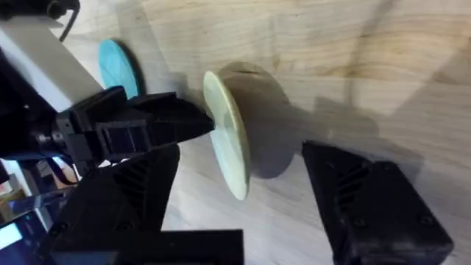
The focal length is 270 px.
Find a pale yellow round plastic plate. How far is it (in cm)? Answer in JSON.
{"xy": [228, 135], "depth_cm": 23.2}
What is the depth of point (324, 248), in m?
0.239
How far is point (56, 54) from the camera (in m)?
0.266
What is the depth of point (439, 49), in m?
0.137
